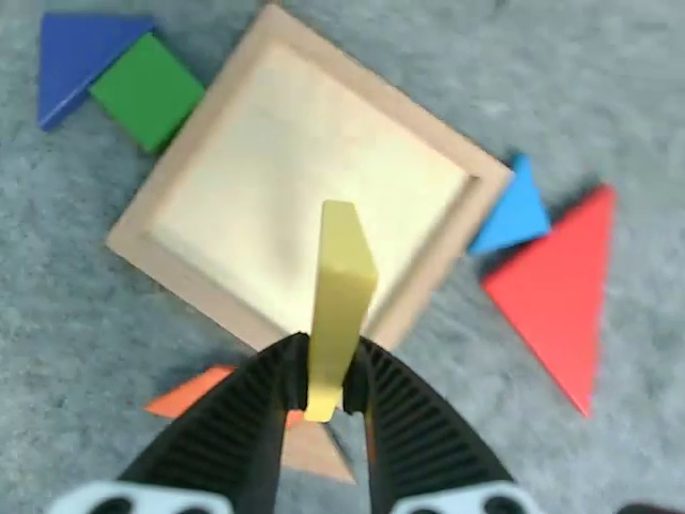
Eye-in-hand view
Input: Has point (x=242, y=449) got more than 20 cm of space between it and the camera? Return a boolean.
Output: False
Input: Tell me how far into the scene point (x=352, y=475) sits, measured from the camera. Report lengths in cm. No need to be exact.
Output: About 20 cm.
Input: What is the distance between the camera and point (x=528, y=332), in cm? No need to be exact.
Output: About 20 cm.
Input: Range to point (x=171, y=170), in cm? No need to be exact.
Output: About 20 cm.
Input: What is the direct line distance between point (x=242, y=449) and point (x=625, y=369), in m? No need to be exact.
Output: About 0.18 m.
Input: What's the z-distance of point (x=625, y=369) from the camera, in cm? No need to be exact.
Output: About 21 cm.
